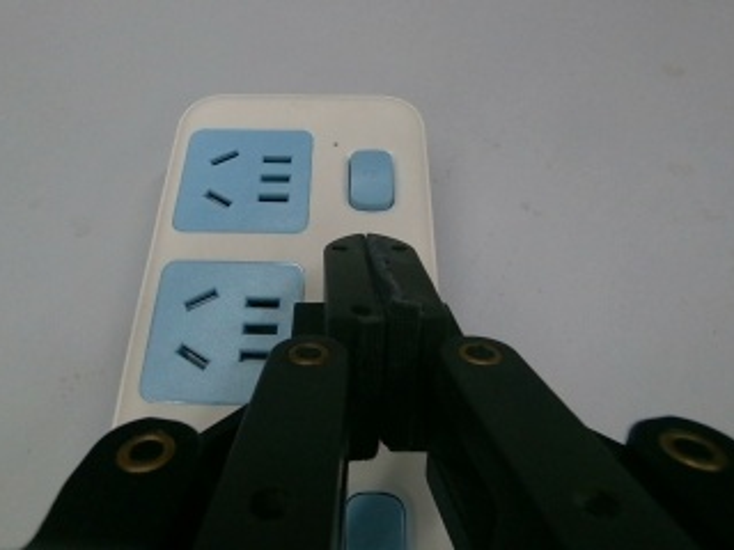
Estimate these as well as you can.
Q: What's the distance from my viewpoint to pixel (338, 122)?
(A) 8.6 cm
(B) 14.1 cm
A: B
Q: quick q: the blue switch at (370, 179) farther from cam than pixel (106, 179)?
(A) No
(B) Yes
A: A
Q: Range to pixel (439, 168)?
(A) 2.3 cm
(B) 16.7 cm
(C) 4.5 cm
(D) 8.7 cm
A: B
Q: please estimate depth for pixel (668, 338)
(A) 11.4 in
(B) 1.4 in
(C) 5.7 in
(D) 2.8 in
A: C
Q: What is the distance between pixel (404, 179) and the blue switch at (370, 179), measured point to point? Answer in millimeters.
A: 10 mm
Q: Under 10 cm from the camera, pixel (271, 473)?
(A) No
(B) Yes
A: B
